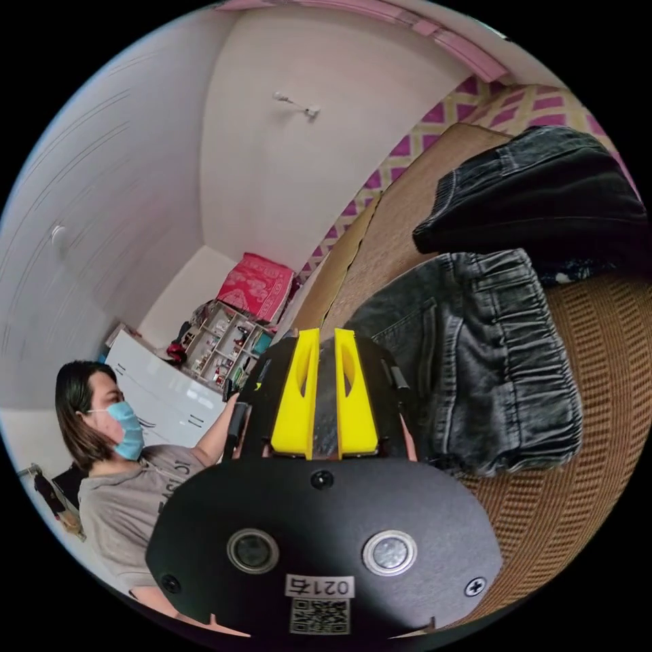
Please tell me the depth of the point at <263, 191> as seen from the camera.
about 2.79 m
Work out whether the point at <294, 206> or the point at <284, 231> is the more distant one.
the point at <284, 231>
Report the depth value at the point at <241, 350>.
about 4.53 m
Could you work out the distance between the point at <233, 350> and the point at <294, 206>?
about 3.58 m
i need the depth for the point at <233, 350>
about 4.53 m
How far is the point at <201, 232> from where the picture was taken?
about 4.09 m
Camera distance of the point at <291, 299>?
about 4.65 m
